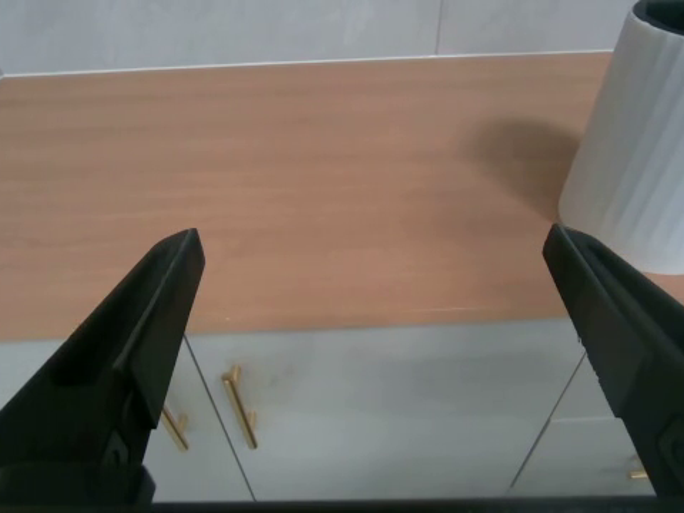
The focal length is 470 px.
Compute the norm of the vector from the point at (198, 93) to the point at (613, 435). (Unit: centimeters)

83.0 centimeters

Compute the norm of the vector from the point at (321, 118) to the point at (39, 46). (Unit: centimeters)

54.0 centimeters

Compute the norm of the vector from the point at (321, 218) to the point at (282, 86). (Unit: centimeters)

36.9 centimeters

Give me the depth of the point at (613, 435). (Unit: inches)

26.0 inches

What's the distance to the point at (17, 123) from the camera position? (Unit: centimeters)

69.2 centimeters

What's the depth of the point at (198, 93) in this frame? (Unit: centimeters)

75.9 centimeters

